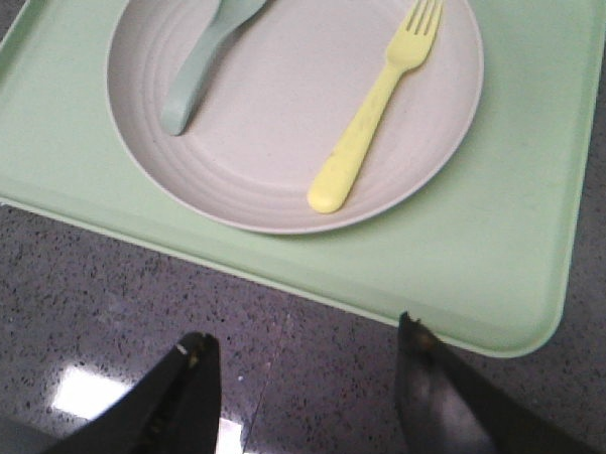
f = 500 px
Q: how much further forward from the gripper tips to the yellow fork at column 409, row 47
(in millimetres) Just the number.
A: 247
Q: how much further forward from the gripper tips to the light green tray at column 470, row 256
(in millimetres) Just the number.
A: 163
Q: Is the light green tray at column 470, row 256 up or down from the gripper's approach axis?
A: down
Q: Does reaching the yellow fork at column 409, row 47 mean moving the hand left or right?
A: right
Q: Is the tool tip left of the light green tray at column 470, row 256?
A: yes
